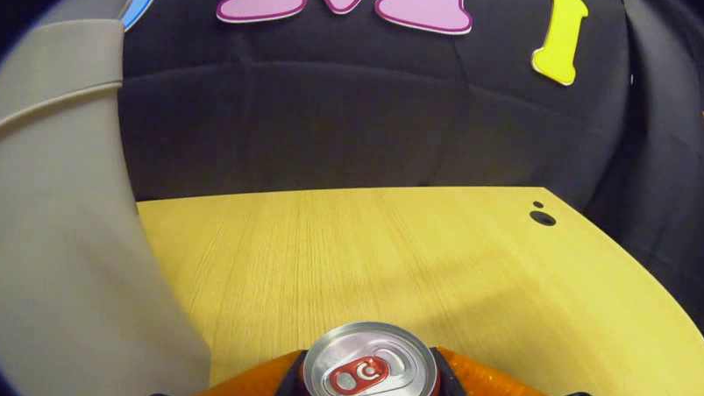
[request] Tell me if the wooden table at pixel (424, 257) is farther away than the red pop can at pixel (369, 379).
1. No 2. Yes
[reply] 2.
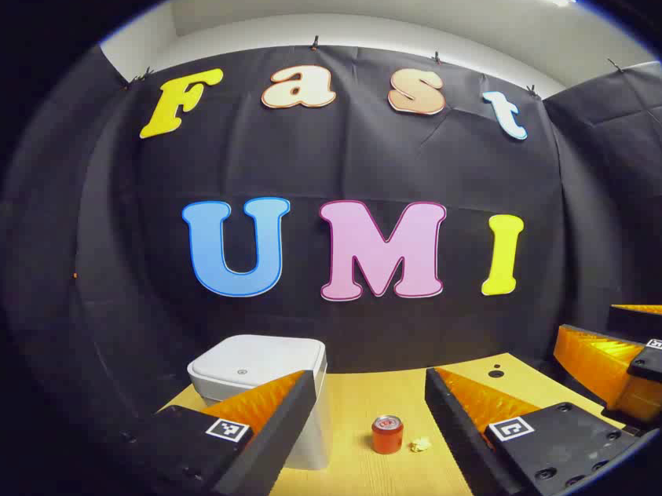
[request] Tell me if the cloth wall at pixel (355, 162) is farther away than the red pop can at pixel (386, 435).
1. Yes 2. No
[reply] 1.
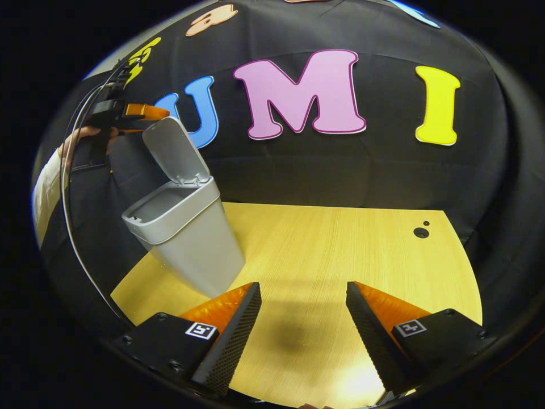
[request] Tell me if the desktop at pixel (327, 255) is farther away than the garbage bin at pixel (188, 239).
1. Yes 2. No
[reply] 1.
